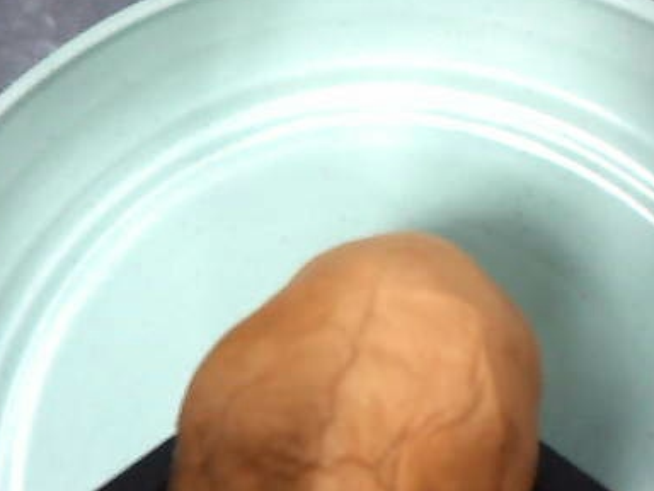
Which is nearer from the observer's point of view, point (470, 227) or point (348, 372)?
point (348, 372)

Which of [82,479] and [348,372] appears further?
[82,479]

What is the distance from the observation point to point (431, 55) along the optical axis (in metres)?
0.141

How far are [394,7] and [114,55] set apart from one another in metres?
0.052

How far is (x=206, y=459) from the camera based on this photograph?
0.272ft

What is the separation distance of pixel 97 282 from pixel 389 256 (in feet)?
0.282

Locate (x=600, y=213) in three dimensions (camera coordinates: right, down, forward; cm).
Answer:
(4.9, -0.6, 13.7)

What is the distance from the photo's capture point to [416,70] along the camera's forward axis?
14.4cm

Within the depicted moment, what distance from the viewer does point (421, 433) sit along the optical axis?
0.260 ft

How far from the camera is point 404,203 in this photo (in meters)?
0.147

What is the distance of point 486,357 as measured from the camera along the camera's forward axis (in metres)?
0.084

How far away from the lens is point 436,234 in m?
0.145

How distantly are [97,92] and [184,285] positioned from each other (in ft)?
0.132

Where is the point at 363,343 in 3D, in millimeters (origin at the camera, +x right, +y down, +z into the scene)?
(4, 11, 84)

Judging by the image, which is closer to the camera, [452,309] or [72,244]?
[452,309]

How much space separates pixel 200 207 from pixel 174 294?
0.060ft

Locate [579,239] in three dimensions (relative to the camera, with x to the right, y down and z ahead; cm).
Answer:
(4.5, -0.1, 13.7)

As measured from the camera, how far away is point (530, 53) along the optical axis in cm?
13.4

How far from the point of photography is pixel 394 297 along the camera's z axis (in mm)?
87

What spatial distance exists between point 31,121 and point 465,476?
0.109m

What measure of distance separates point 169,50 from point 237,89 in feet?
0.047
